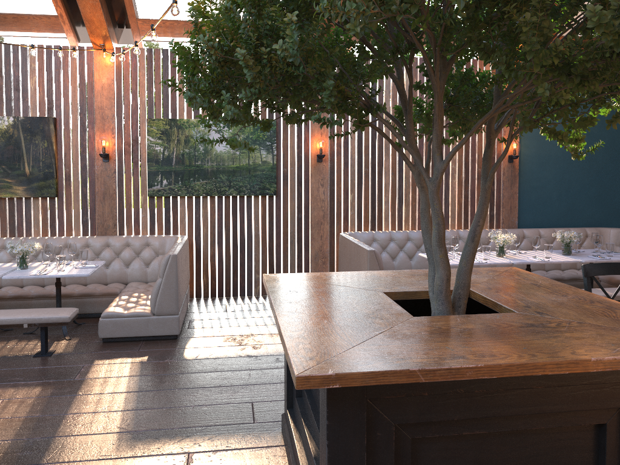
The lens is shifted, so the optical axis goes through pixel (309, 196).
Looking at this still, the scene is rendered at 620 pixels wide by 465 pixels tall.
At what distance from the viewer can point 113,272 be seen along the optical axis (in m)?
6.55

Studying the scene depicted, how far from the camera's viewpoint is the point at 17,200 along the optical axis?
6663mm

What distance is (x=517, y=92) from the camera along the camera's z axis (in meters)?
2.24

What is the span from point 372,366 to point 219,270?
17.8 feet

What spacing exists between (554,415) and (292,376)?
1.11 metres

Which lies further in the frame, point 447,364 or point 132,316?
point 132,316

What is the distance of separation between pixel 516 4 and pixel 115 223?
5973 millimetres

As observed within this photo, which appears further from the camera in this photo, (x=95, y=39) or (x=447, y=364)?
(x=95, y=39)

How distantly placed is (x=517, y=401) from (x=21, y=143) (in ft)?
21.0

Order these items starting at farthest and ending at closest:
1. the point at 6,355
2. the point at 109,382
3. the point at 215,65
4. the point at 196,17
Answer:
the point at 6,355 → the point at 109,382 → the point at 215,65 → the point at 196,17

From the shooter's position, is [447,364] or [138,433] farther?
[138,433]

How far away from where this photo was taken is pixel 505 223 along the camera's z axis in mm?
7633

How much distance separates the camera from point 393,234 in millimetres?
7210

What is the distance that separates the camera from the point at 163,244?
673 cm

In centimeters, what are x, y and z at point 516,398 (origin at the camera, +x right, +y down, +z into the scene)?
(80, 78, 207)

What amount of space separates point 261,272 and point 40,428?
3.87 meters

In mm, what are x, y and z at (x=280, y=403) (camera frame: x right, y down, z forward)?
(-216, 1492, 3857)

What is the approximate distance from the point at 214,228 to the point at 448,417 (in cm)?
533

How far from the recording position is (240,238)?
23.3 ft

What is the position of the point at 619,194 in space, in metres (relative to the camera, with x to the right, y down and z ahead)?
(4.58, -0.03, 7.94)

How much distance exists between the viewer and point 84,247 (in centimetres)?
660

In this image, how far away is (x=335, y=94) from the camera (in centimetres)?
237

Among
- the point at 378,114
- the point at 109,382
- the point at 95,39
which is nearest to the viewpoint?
the point at 378,114
